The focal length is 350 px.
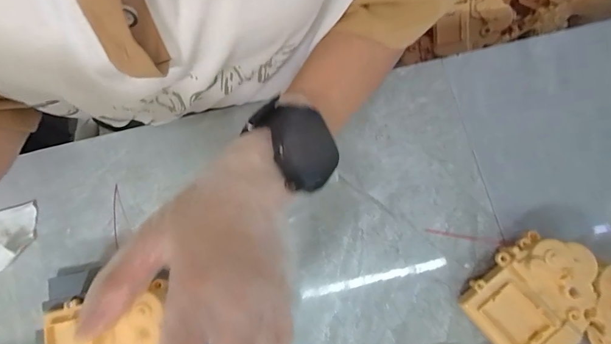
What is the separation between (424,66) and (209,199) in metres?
0.255

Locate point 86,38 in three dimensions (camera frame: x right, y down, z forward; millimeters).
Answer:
(-103, -62, 162)

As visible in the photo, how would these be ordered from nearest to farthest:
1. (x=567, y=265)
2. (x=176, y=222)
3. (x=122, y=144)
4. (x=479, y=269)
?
(x=176, y=222) < (x=567, y=265) < (x=479, y=269) < (x=122, y=144)

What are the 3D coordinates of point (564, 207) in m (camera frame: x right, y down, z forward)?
(0.234, 0.032, 0.317)

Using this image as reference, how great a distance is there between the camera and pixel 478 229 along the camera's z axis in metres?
0.306

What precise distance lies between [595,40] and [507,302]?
0.292 m

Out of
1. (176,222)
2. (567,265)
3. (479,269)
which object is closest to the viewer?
(176,222)

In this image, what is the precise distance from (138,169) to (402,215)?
0.247 metres

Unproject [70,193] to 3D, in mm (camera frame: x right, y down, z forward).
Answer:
(-218, 20, 316)

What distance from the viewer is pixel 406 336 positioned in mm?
284

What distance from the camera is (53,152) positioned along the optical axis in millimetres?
326

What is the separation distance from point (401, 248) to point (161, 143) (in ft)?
0.794

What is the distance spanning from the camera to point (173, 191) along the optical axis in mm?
314

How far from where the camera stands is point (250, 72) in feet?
0.828

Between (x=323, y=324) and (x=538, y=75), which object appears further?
(x=538, y=75)

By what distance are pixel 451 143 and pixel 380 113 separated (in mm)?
69

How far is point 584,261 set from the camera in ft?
0.863

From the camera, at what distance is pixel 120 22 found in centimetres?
15.8

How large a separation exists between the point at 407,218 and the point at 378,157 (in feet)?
0.199

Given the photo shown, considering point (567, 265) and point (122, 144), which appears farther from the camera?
point (122, 144)

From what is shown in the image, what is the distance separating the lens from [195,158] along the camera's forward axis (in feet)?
1.054

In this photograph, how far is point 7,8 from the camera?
0.149 metres

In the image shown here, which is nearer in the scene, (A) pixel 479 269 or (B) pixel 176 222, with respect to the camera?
(B) pixel 176 222
